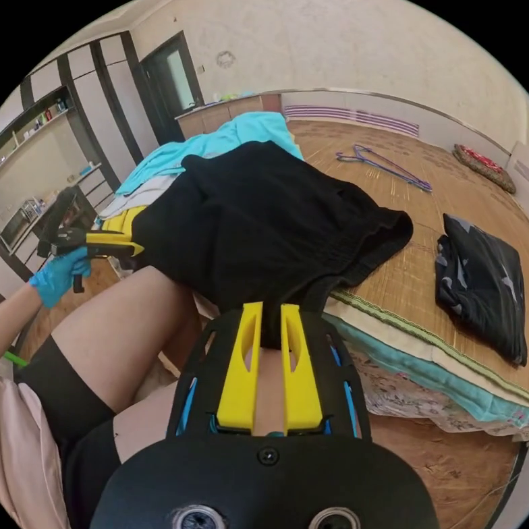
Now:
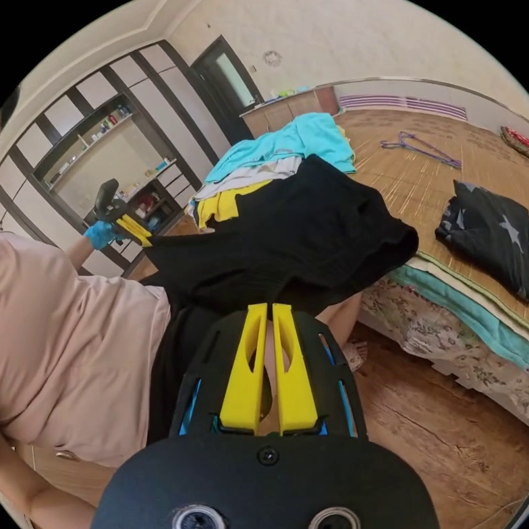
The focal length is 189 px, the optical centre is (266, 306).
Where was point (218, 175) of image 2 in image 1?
[130, 185]
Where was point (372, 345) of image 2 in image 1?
hidden
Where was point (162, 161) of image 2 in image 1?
[87, 165]
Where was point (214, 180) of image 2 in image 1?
[125, 192]
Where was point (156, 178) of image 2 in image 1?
[78, 184]
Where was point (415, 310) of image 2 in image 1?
[396, 386]
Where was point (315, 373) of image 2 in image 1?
on the gripper
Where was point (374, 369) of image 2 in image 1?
hidden
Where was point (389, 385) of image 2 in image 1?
hidden
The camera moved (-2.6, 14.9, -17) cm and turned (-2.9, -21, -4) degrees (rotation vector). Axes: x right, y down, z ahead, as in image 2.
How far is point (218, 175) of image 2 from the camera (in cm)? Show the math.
Match in image 1: (130, 185)
Lens distortion: too large to triangulate
Depth by eye ≈ 85.2 cm
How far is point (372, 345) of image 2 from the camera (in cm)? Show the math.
Match in image 1: hidden, so can't triangulate
Depth by eye ≈ 77.1 cm
